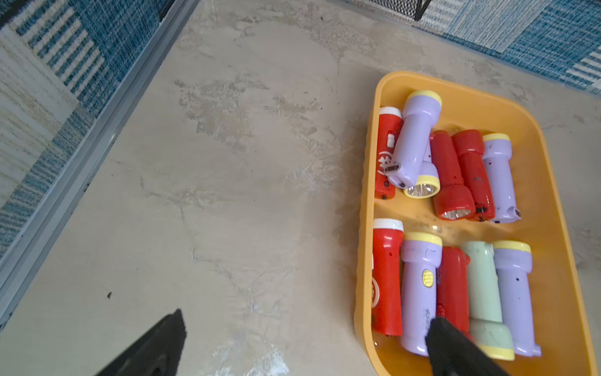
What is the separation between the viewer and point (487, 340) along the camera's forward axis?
0.266 m

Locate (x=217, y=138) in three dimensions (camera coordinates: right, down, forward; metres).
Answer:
(-0.111, -0.062, 0.343)

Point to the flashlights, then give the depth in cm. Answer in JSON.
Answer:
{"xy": [387, 282], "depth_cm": 27.2}

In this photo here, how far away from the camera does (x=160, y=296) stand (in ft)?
0.895

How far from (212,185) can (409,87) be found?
0.294 metres

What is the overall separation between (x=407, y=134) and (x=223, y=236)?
9.91 inches

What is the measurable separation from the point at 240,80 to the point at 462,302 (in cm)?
39.6

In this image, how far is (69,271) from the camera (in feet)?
0.890

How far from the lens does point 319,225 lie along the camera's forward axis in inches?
12.66

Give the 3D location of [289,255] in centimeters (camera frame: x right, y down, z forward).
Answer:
(-1.4, 7.6, 30.4)

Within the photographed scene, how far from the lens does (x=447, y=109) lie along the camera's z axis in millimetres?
368

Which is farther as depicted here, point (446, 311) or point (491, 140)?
point (491, 140)

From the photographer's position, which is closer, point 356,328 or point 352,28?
point 356,328

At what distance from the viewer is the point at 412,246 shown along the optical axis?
11.17 inches

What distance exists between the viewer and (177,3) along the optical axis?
0.434 metres

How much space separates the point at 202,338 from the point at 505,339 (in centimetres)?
32.5

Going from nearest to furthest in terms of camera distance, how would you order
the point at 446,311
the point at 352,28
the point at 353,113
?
the point at 446,311, the point at 353,113, the point at 352,28

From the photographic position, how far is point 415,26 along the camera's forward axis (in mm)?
484
